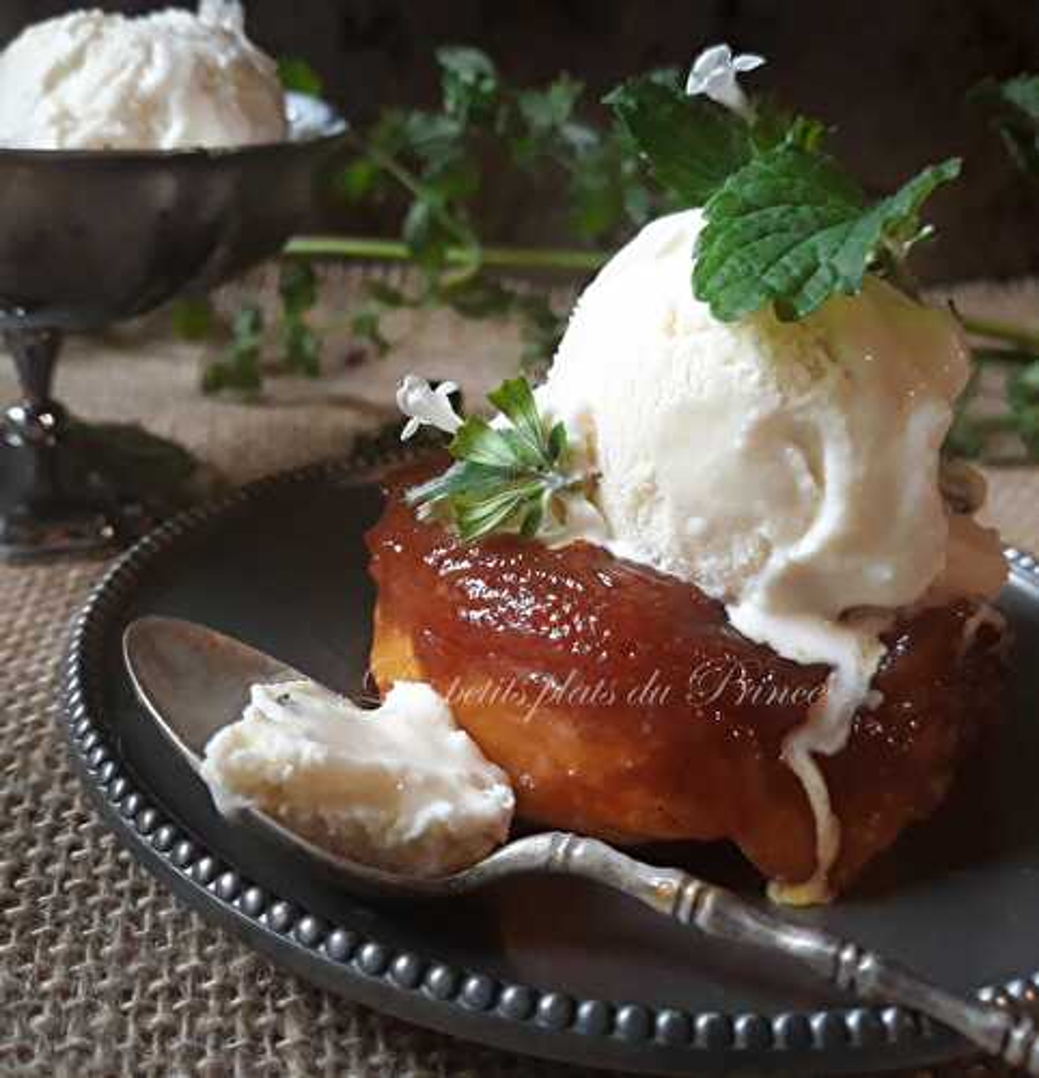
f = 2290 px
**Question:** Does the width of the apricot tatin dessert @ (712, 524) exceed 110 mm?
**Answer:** nope

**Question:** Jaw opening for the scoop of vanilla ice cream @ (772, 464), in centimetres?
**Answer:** 5.3 cm

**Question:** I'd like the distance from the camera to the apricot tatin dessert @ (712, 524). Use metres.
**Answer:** 0.306 m

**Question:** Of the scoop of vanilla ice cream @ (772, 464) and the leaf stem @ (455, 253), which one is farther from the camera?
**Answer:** the leaf stem

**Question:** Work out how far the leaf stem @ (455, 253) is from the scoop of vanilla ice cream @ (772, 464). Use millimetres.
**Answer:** 242 mm

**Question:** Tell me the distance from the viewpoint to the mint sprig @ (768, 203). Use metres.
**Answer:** 0.299 m

